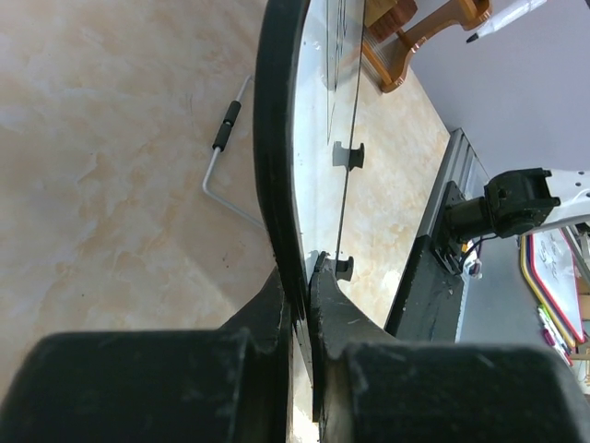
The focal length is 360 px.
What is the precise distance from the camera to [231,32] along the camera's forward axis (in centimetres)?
37.3

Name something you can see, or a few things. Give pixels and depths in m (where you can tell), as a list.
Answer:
- bent metal rod (222,135): 0.320 m
- whiteboard (313,139)

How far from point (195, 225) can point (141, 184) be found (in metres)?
0.050

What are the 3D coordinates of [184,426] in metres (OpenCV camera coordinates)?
(-0.010, 0.017, 0.030)

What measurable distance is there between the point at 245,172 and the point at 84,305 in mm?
172

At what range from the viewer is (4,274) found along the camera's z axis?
0.632ft

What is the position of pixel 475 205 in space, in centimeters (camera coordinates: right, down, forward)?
(27.5, -2.6, 56.1)

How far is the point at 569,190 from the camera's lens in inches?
19.29

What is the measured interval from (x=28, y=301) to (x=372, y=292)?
32.5 centimetres

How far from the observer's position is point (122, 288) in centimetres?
23.2

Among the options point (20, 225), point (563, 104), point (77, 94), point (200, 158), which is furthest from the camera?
point (563, 104)

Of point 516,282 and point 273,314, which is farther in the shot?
point 516,282

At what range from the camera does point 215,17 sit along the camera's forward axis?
36.2 cm

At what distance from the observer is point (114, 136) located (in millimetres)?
256

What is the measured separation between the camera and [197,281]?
10.60 inches

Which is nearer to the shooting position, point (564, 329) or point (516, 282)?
point (516, 282)

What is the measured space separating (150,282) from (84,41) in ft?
0.601

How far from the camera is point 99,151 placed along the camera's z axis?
9.66 inches
